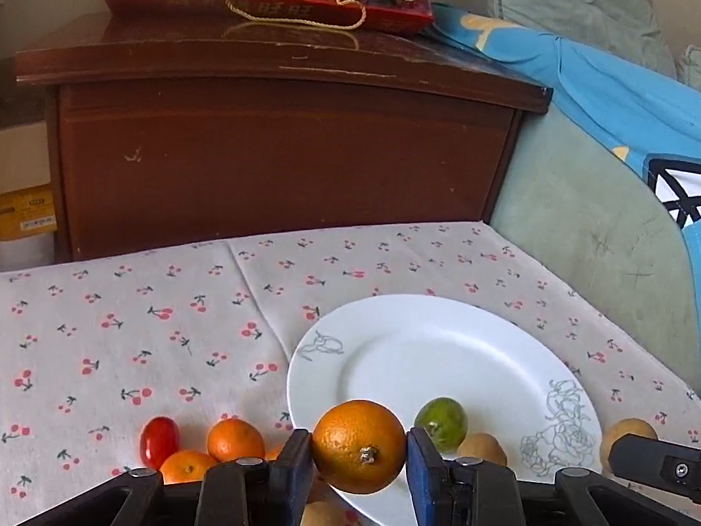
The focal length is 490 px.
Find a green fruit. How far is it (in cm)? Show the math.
Location: (440, 417)
Edge pixels: (426, 404), (462, 441)
Size in pixels = √((462 − 426)² + (441 − 404)²) = 52 px
Actual size ≈ 2.9 cm
Distance = focal length × actual size ÷ size in pixels = 490 × 2.9 ÷ 52 = 27.3 cm
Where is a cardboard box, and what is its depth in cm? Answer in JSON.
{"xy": [0, 145], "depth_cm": 37.9}
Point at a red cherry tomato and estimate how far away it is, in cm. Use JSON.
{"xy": [160, 438], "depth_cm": 22.7}
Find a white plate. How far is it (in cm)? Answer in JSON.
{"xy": [400, 352], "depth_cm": 32.8}
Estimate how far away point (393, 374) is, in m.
0.310
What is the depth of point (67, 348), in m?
0.274
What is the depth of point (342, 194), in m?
0.446
